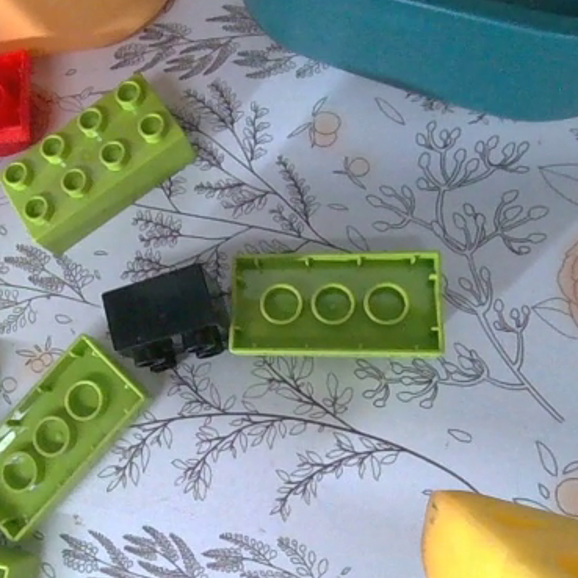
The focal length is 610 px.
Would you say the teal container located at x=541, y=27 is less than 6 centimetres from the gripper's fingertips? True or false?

false

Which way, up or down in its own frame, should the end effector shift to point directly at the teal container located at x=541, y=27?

up

